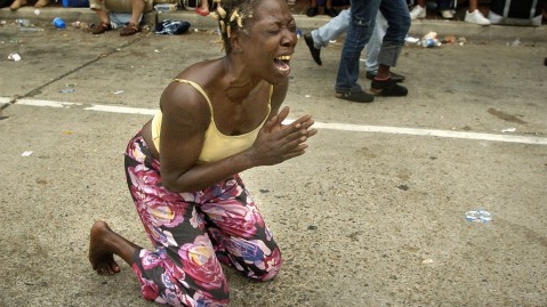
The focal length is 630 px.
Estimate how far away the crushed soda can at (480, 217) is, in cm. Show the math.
Edges: (464, 216), (492, 216)
Physical size ≈ 14.7 cm
Size in the image = 492 - 464 = 28 px
Distance = focal length × physical size / size in the image = 630 × 14.7 / 28 = 330.8 cm
